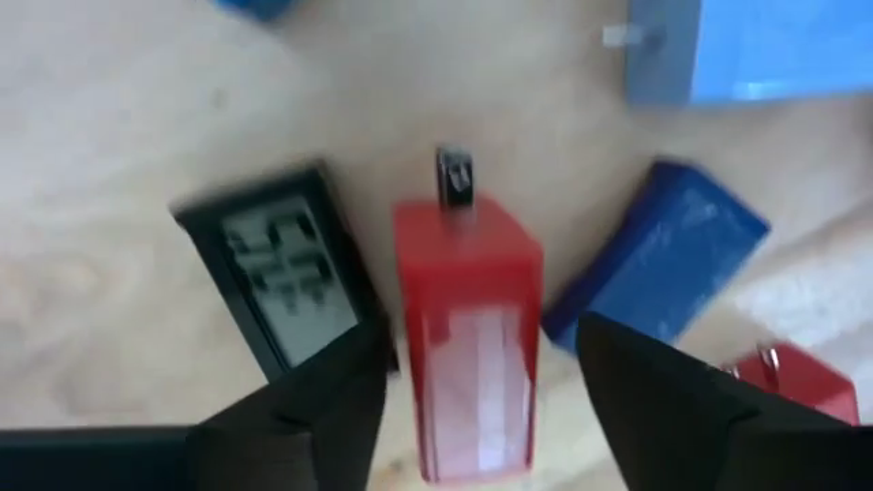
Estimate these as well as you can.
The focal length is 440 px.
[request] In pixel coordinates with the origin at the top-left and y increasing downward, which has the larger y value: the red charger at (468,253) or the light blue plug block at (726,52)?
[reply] the red charger
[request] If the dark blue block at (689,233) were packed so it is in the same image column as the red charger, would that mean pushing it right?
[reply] no
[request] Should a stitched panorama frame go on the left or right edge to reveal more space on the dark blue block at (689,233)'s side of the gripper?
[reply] right
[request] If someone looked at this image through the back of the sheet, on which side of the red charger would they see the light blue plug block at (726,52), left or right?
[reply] left
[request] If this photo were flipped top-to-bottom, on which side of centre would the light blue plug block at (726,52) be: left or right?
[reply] right
